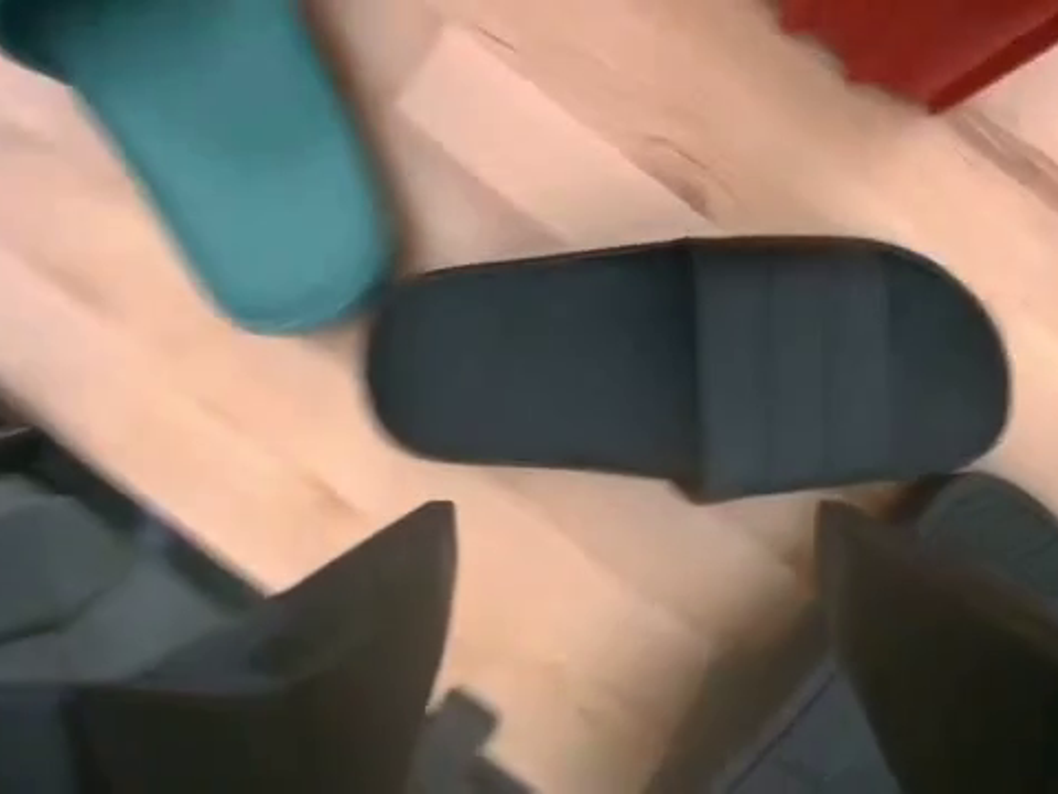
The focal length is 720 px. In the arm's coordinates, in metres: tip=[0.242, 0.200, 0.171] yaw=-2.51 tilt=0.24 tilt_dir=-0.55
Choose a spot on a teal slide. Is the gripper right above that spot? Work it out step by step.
Teal slide: at (199, 78)
Where the gripper would land: (647, 384)
Offset right in the image ~ -0.168 m
Offset up in the image ~ 0.117 m
Image right, in the arm's axes = (cos(yaw), sin(yaw)) = (cos(-2.51), sin(-2.51)) = (-0.807, -0.590)
Image up, in the arm's axes = (-sin(yaw), cos(yaw)) = (0.590, -0.807)
Move = offset right * image right + offset up * image up = -0.168 * (-0.807, -0.590) + 0.117 * (0.590, -0.807) = (0.205, 0.005) m
Goal = tip + move = (0.242, 0.200) + (0.205, 0.005) = (0.447, 0.205) m
Distance to move = sqrt(0.205**2 + 0.005**2) = 0.205 m
Lined up (within 0.02 m)? 0.205 >= 0.02, so no
